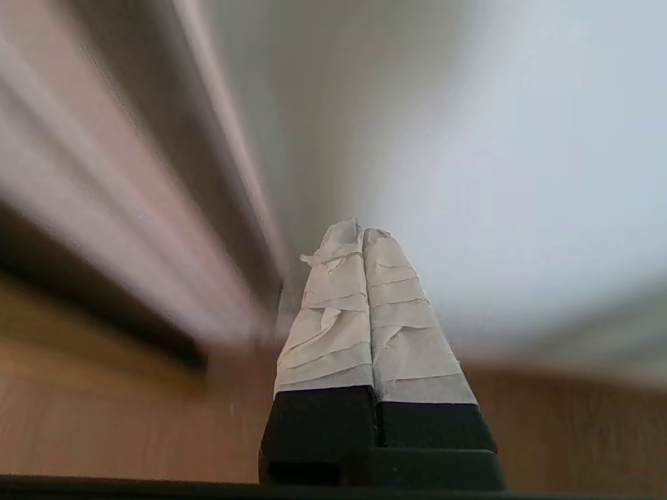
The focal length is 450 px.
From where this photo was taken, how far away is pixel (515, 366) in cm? ~80.6 cm
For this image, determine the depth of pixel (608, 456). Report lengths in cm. ~74.0 cm
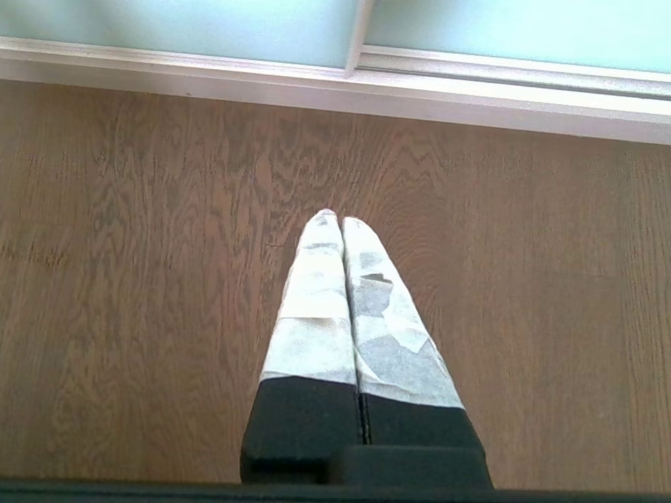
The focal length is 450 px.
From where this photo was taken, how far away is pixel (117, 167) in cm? ~63.5 cm
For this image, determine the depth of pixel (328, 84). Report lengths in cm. ~62.9 cm
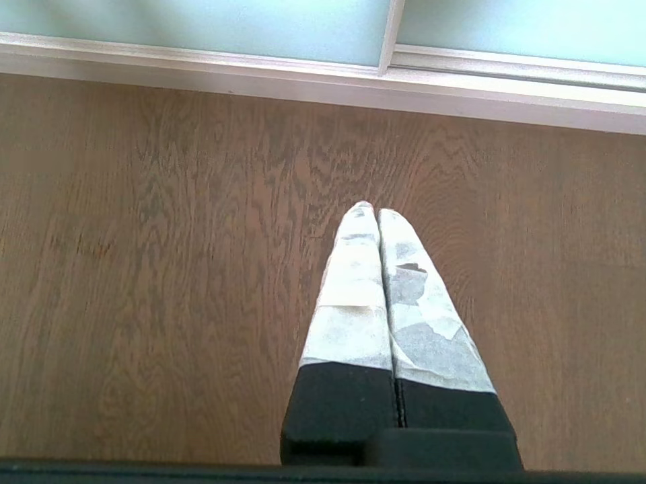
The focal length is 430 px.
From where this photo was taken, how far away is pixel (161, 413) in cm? ~60.0 cm
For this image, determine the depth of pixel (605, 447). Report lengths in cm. ~59.9 cm
